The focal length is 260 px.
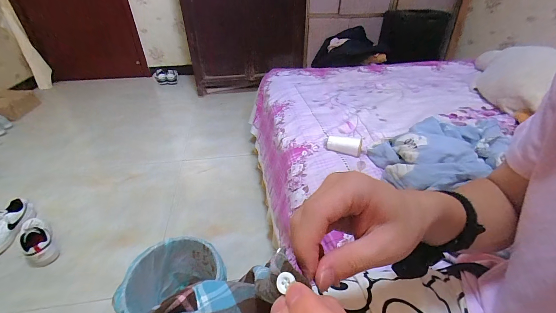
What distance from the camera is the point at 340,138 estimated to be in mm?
854

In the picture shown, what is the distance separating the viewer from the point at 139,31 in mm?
2205

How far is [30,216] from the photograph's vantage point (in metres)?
1.125

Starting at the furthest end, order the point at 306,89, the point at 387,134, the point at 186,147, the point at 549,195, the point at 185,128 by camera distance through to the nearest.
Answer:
the point at 185,128, the point at 186,147, the point at 306,89, the point at 387,134, the point at 549,195

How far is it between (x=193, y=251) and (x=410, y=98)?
3.837ft

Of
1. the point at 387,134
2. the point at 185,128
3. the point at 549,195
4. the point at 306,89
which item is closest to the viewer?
the point at 549,195

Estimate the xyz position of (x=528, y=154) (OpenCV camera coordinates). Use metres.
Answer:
(0.282, -0.002, 0.288)

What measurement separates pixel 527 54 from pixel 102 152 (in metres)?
2.228

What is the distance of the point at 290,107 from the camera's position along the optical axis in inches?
44.39

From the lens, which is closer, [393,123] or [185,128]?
[393,123]

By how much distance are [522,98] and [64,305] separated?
1.875m

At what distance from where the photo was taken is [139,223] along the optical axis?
120.7 cm

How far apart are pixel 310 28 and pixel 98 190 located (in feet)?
6.270

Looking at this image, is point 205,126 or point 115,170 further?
point 205,126

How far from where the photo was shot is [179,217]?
125.3 cm

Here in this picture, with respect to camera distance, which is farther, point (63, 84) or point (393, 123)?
point (63, 84)

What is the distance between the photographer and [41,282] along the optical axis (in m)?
0.951

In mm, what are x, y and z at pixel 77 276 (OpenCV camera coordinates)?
(-765, 456, 978)

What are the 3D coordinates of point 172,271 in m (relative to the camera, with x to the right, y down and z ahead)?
(-0.342, 0.371, 0.826)

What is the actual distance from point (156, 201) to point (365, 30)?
83.04 inches

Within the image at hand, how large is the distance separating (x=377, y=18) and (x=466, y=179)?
2077 mm

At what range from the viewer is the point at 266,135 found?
3.914 ft

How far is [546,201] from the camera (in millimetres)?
263
